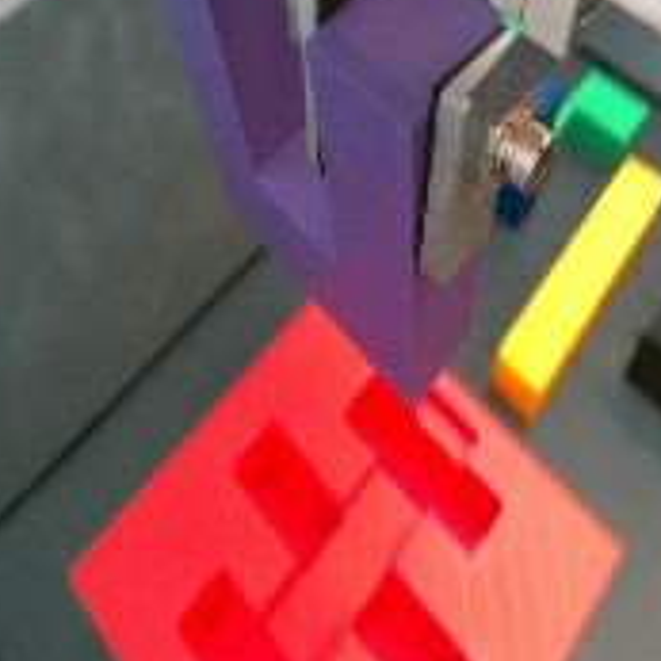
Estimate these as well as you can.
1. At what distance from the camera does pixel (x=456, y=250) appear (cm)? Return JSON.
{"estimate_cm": 14.1}
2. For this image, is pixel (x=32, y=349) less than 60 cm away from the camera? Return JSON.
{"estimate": true}
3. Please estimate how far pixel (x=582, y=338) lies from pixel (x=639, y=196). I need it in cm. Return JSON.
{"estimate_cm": 10.5}
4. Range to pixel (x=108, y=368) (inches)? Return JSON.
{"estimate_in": 18.0}
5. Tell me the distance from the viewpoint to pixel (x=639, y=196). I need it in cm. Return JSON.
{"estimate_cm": 47.3}
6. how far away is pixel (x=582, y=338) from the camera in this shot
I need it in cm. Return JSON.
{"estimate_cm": 45.6}
